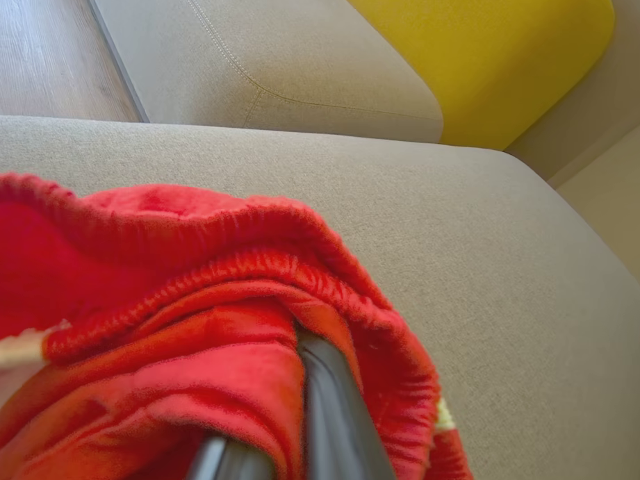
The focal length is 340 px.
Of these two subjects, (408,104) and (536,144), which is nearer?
(408,104)

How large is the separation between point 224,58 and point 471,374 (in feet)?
1.59

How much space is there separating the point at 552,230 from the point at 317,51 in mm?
460

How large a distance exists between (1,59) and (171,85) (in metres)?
0.49

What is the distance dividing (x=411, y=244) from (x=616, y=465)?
9.70 inches

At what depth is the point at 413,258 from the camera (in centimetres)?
32.0

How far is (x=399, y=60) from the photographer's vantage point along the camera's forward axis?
2.453 ft

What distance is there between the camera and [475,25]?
0.69 metres

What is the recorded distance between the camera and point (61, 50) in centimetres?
77.7

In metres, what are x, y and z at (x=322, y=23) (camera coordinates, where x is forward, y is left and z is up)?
(0.670, -0.004, 0.427)

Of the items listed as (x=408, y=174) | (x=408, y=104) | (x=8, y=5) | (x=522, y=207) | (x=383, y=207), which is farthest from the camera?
(x=8, y=5)

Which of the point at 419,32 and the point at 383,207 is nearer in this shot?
the point at 383,207

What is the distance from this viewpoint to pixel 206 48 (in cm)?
49.6

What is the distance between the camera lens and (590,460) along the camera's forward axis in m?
0.28

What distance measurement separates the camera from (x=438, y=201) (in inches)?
16.10

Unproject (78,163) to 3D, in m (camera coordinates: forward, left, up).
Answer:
(0.217, 0.163, 0.052)

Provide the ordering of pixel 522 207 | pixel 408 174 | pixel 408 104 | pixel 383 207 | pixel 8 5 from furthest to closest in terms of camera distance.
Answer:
pixel 8 5 → pixel 408 104 → pixel 522 207 → pixel 408 174 → pixel 383 207

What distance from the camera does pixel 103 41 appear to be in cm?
86.2

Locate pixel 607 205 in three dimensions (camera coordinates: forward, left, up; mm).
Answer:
(955, -756, 92)

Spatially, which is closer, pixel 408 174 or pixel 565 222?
pixel 408 174

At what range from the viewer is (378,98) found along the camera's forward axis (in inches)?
23.24

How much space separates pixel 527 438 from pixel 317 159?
0.936ft

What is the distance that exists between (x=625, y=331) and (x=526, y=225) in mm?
172
